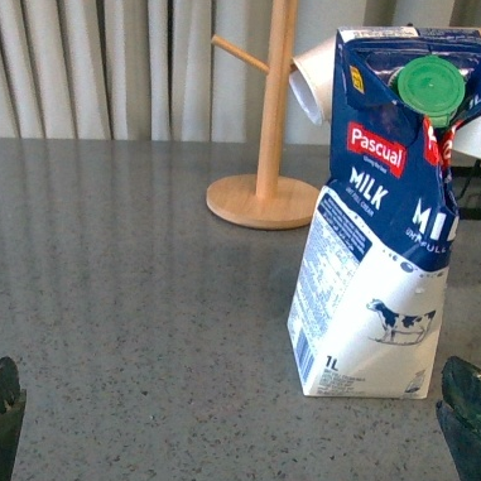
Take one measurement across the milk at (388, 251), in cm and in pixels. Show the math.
Real span ~ 19.9 cm
Opposite edges: (364, 397), (425, 28)
Span in the image = sqrt((425 - 364)**2 + (397 - 28)**2) = 374 px
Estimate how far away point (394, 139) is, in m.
0.230
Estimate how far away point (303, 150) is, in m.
0.719
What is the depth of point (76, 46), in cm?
67.4
